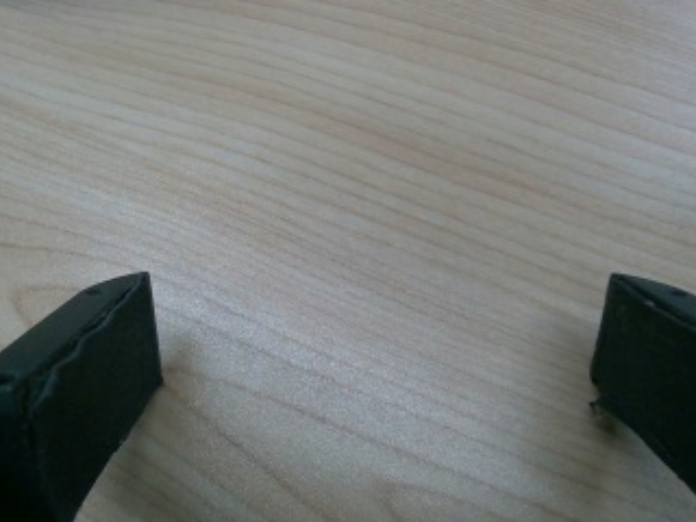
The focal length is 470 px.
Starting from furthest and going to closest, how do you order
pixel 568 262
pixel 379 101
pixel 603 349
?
pixel 379 101 → pixel 568 262 → pixel 603 349

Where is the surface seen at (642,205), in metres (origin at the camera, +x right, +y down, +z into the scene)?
(0.072, -0.014, 0.118)

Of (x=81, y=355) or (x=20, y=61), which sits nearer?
(x=81, y=355)

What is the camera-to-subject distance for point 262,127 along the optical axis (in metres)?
0.13

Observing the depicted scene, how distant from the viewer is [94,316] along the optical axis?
66 mm

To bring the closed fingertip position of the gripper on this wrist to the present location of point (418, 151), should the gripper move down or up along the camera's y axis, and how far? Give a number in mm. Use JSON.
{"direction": "up", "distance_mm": 35}

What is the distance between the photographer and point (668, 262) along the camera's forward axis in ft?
0.36

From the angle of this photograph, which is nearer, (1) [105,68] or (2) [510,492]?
(2) [510,492]

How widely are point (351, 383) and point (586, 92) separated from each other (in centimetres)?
10.6

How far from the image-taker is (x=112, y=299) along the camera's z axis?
70 millimetres

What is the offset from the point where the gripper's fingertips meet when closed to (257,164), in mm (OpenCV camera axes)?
(-29, -31, 8)

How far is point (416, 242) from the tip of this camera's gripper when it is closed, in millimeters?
15

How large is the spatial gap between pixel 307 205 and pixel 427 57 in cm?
6.2

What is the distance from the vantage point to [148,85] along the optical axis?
0.13 metres

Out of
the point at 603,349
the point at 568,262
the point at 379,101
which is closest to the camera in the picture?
the point at 603,349

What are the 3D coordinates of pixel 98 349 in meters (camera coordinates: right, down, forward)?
(-0.035, 0.012, 0.066)

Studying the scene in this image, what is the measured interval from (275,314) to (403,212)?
40 millimetres

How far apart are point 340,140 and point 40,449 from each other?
0.313ft

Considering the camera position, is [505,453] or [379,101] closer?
[505,453]

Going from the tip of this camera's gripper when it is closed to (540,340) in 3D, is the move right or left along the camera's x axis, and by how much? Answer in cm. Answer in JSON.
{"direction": "right", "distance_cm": 3.5}

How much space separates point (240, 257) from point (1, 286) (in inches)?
2.12

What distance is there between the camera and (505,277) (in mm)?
108

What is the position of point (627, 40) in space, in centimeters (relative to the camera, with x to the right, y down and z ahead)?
(8.5, -6.7, 14.5)

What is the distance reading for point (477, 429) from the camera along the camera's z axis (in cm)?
9.3

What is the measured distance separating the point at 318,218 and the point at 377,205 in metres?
0.01

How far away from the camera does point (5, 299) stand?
0.10 meters

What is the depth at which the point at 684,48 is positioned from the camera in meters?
0.14
